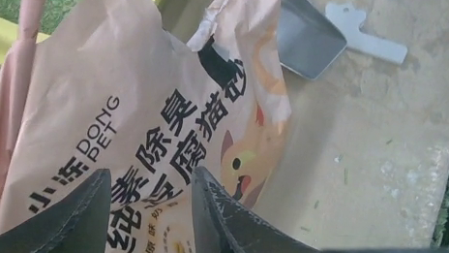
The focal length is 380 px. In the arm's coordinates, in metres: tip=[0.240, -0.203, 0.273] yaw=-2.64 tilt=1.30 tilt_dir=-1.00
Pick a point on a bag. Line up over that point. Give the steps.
Bag: pixel (139, 104)
Where the gripper would land: (218, 250)
Gap right in the image ≈ -0.016 m
Gap up in the image ≈ 0.051 m
Image right, in the arm's axes = (cos(yaw), sin(yaw)) = (cos(-2.64), sin(-2.64)) = (-0.877, -0.481)
Image up, in the arm's axes = (-sin(yaw), cos(yaw)) = (0.481, -0.877)
Move = gap right × image right + gap up × image up = -0.016 × (-0.877, -0.481) + 0.051 × (0.481, -0.877) = (0.039, -0.037) m
Target = tip + move = (0.240, -0.203) + (0.039, -0.037) = (0.279, -0.240) m
Distance to move = √(0.039² + (-0.037)²) = 0.054 m
Already lined up (within 0.02 m)? 0.054 ≥ 0.02, so no
